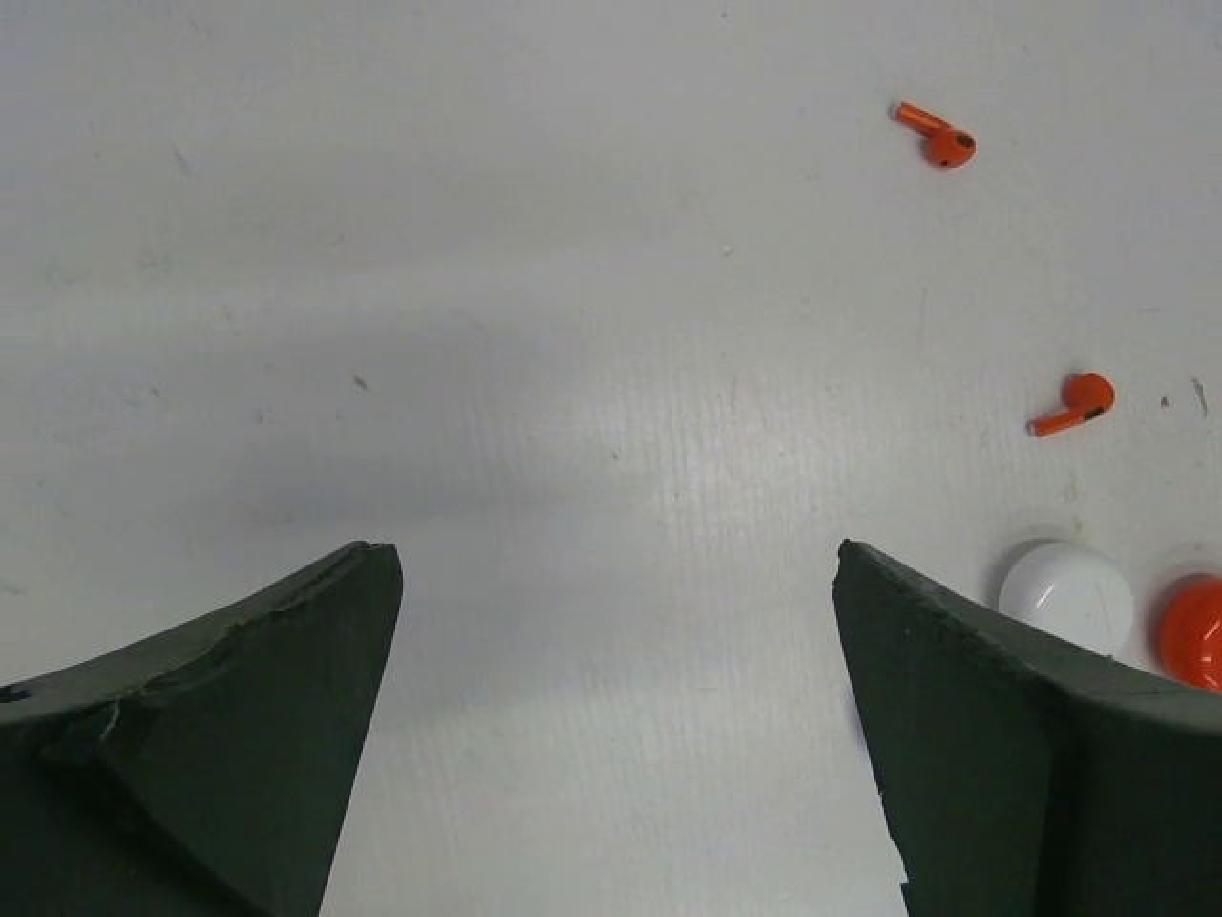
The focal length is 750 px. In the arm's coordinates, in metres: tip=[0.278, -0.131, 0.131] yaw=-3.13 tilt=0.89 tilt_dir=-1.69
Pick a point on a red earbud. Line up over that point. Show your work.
Red earbud: pixel (1089, 396)
Spot straight below the gripper: (563, 518)
Offset right in the image ≈ 0.196 m
Offset up in the image ≈ 0.046 m
Image right, in the arm's axes = (cos(yaw), sin(yaw)) = (cos(-3.13), sin(-3.13)) = (-1.000, -0.012)
Image up, in the arm's axes = (-sin(yaw), cos(yaw)) = (0.012, -1.000)
Move = offset right · image right + offset up · image up = 0.196 · (-1.000, -0.012) + 0.046 · (0.012, -1.000) = (-0.195, -0.048) m
Goal = tip + move = (0.278, -0.131) + (-0.195, -0.048) = (0.083, -0.179) m
Length of the move = √((-0.195)² + (-0.048)²) = 0.201 m
Lined up already (within 0.02 m)? 0.201 ≥ 0.02, so no
